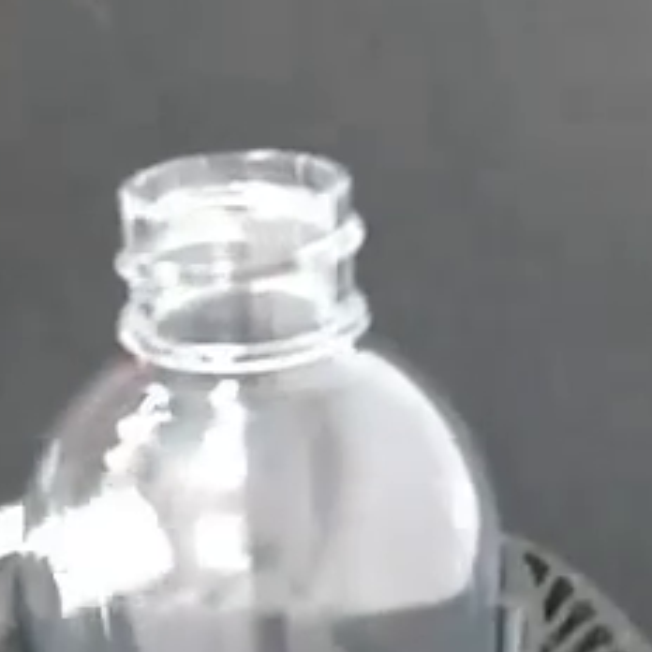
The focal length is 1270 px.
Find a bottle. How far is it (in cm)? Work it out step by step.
Location: (265, 526)
Endpoints: (29, 618), (495, 605)
Apparent size = √((495 - 29)² + (618 - 605)²) = 466 px
Real size ≈ 4.2 cm
Depth = focal length · real size / apparent size = 1270 · 4.2 / 466 = 11.4 cm
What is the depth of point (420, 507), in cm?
11.1
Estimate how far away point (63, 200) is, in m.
0.235
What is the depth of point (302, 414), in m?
0.110
